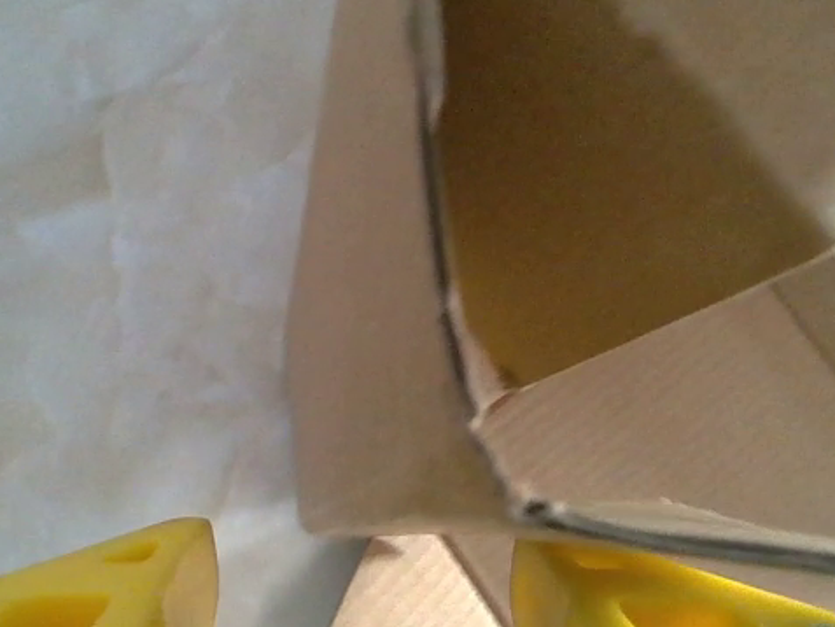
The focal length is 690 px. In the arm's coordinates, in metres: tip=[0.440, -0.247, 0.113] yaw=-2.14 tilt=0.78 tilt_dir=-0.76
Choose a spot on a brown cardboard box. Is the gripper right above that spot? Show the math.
Brown cardboard box: pixel (774, 56)
Spot straight below the gripper: (298, 540)
Offset right in the picture ~ 0.022 m
Offset up in the picture ~ 0.040 m
Picture right, in the arm's axes = (cos(yaw), sin(yaw)) = (cos(-2.14), sin(-2.14)) = (-0.539, -0.842)
Picture up, in the arm's axes = (-sin(yaw), cos(yaw)) = (0.842, -0.539)
Move = offset right * picture right + offset up * picture up = 0.022 * (-0.539, -0.842) + 0.040 * (0.842, -0.539) = (0.022, -0.040) m
New position = tip + move = (0.440, -0.247) + (0.022, -0.040) = (0.462, -0.287) m
Distance to move = sqrt(0.022**2 + (-0.040)**2) = 0.046 m
Lined up (within 0.02 m)? 0.046 >= 0.02, so no
